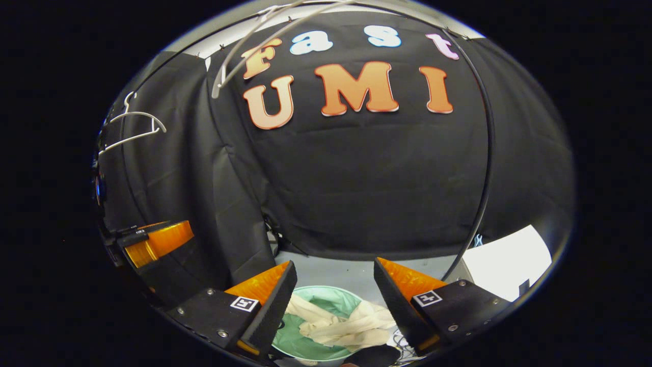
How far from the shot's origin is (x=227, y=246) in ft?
2.72

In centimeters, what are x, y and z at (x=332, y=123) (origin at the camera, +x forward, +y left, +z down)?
(76.5, -3.1, -36.9)

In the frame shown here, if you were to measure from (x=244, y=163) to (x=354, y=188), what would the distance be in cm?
76.6

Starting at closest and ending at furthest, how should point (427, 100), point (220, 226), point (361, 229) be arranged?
point (427, 100)
point (220, 226)
point (361, 229)

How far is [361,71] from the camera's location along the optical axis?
0.60 meters

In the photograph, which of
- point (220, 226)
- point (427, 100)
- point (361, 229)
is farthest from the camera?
point (361, 229)

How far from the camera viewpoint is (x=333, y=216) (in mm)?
1036

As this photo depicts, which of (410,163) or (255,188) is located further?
(255,188)

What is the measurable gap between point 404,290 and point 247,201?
1117mm

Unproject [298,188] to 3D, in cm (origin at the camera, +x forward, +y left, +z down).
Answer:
(100.3, 17.8, 1.0)

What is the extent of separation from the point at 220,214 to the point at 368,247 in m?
1.03

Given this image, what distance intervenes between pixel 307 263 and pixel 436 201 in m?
1.04

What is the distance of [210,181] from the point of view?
81.1 centimetres

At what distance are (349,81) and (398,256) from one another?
51.39 inches

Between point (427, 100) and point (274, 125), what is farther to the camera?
point (274, 125)

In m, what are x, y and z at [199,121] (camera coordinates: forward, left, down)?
(0.717, 0.811, -0.478)

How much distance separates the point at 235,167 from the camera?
97.1 cm

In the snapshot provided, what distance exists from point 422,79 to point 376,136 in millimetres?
462

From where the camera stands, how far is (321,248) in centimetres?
118.6

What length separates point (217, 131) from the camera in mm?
843

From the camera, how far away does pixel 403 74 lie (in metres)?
0.56

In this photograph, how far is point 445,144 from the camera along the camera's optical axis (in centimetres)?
67.0

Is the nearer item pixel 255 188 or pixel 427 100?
pixel 427 100
